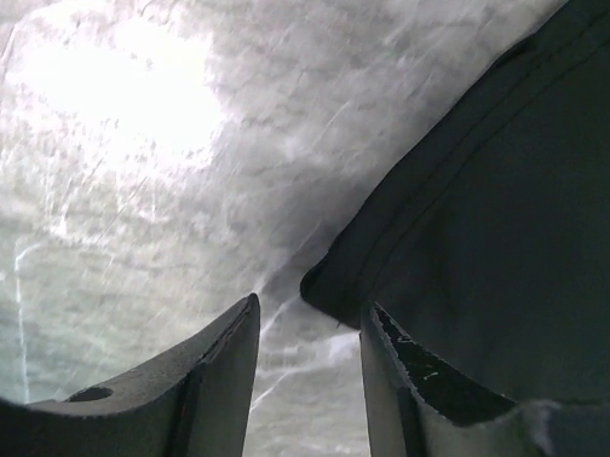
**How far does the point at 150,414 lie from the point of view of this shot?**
It's 62 millimeters away.

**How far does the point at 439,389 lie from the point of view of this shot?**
It's 77 millimeters away.

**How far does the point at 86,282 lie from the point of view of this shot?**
It's 160 millimeters away.

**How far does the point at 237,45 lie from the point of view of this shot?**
It's 125 millimeters away.

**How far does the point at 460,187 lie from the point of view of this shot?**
It's 143 millimeters away.

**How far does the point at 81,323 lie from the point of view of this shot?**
It's 169 millimeters away.

